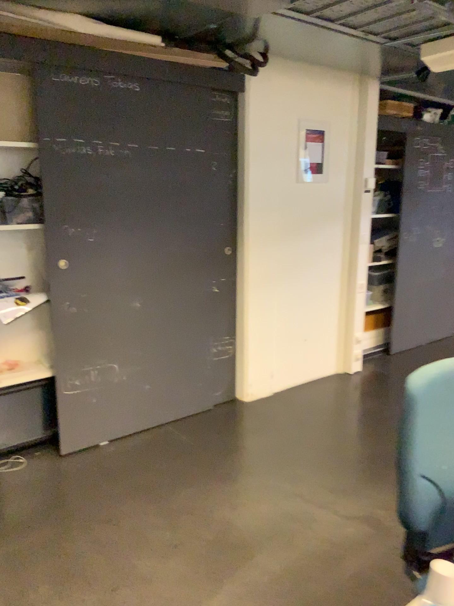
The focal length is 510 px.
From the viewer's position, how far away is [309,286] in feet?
12.3

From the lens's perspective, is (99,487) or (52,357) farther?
(52,357)

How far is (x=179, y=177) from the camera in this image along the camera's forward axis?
116 inches

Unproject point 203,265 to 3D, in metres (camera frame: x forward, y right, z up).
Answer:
(3.16, -0.15, 0.22)

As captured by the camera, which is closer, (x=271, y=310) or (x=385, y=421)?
(x=385, y=421)

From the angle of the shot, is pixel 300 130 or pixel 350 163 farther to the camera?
pixel 350 163

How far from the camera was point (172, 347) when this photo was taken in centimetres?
312

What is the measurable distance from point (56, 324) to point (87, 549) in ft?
3.66

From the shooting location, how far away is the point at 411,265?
461 centimetres

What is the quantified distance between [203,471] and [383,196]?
3053 millimetres

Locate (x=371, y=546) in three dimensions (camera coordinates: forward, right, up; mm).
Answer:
(2068, 586, -1003)

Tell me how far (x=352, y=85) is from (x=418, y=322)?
7.45 feet

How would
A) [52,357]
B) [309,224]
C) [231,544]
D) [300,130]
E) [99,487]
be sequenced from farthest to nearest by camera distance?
[309,224], [300,130], [52,357], [99,487], [231,544]

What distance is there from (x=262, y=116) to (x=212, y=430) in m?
1.99

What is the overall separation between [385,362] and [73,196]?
3.06m

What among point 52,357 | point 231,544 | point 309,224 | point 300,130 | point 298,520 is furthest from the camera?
point 309,224

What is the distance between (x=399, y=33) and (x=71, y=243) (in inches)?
74.3

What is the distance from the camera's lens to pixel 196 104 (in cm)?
293

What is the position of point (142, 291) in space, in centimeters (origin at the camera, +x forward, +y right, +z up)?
(292, -50, 6)

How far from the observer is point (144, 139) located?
2764 mm

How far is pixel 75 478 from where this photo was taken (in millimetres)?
2572

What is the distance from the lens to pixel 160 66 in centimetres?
270

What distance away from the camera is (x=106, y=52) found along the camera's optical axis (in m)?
2.49
